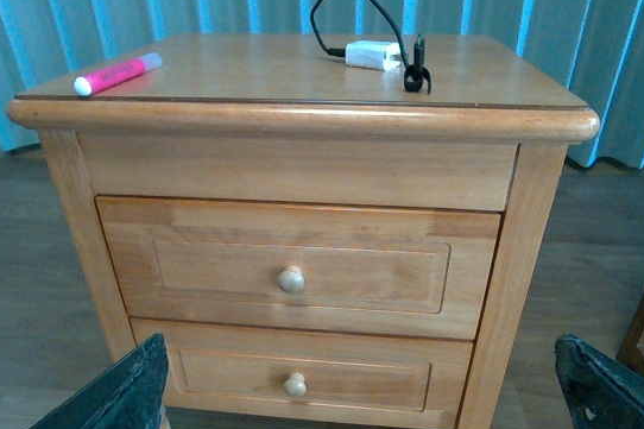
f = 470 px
Current distance from fingertips to the pink marker at pixel (108, 76) (inches)? Roughly 15.9 in
tool tip to the drawer at pixel (404, 272), distance please
In inches, please. Roughly 13.9 in
